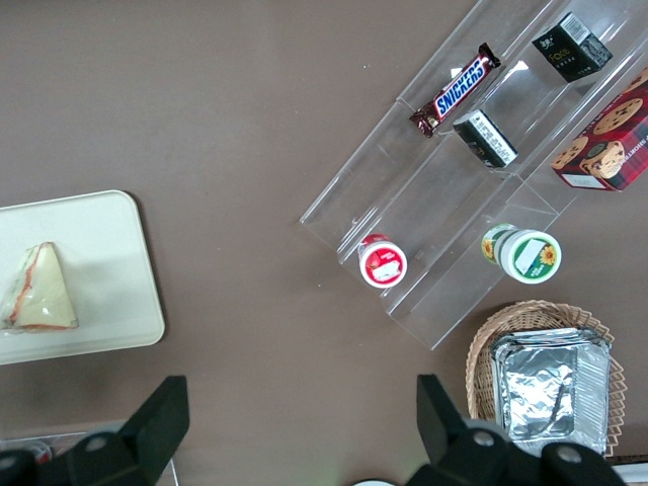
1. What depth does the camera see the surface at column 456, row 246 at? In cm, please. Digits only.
59.7
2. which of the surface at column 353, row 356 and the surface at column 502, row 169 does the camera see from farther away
surface at column 353, row 356
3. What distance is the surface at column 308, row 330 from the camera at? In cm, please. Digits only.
63.3
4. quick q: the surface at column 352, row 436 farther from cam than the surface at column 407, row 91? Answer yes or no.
yes
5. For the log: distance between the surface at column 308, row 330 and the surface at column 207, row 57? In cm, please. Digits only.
42.7
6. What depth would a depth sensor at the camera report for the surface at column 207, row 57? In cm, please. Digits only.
56.3
